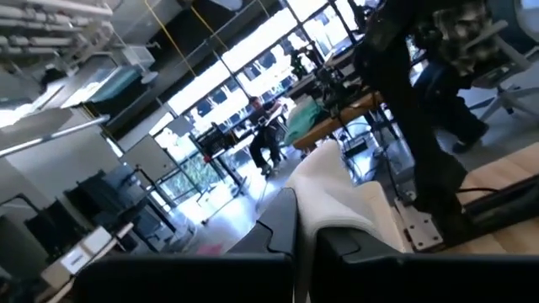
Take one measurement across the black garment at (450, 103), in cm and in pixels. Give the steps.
Actual size ~ 43.5 cm
Endpoints: (436, 124), (469, 77)
Size in pixels = sqrt((469 - 436)**2 + (124 - 77)**2) = 57 px
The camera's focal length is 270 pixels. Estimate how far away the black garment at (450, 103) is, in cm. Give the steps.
Distance from the camera = focal length * actual size / size in pixels = 270 * 43.5 / 57 = 206.1 cm
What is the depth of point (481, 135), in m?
2.046
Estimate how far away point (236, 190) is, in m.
4.425
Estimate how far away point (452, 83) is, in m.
1.882
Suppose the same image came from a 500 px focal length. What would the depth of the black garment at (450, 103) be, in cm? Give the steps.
Distance from the camera = focal length * actual size / size in pixels = 500 * 43.5 / 57 = 381.6 cm
